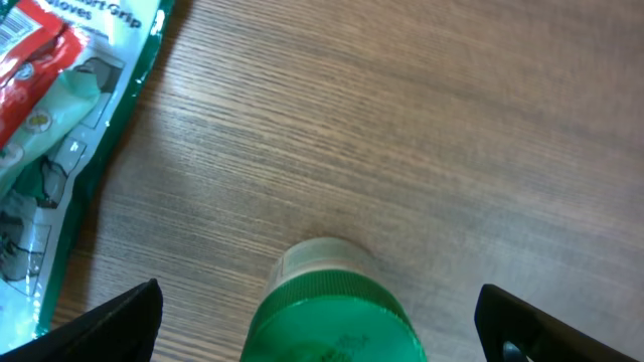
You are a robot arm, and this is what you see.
how far left right up down to get on the green-lidded container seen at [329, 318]
right: 4 mm; down: 12 mm

Work out how far left or right the packet seen at [47, 197] is from the claw.
left: 140 mm

How much approach distance remains between the fingertips and the packet seen at [47, 197]?
74 mm

